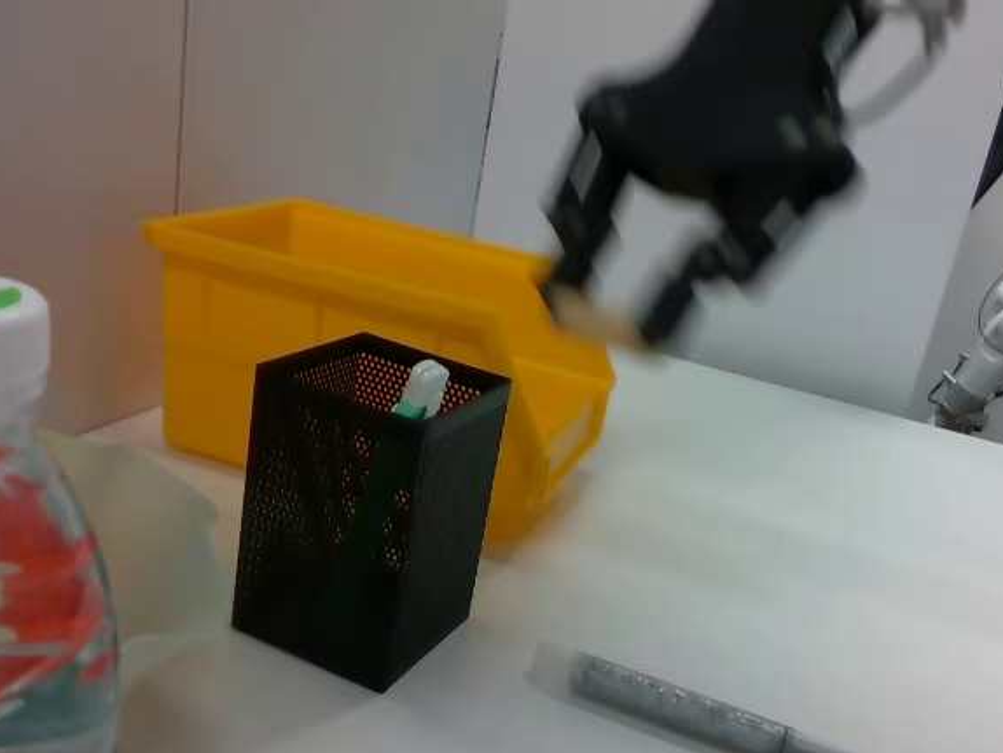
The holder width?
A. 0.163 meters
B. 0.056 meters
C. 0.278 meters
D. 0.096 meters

D

